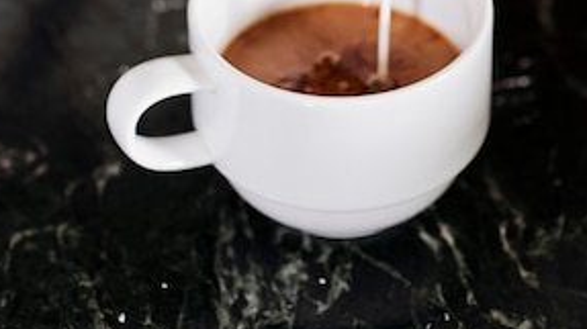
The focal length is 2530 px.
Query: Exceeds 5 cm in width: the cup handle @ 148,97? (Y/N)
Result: N
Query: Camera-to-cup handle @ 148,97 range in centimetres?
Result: roughly 70.9 cm
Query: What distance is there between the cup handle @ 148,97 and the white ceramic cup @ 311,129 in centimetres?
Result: roughly 5.0 cm
